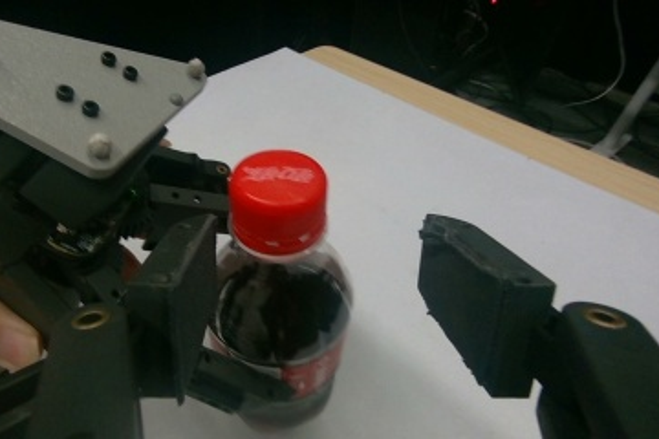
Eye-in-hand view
Q: How much jaw opening does the red cap require?
A: 2.9 cm.
Q: Camera distance of the red cap?
A: 11.1 cm.
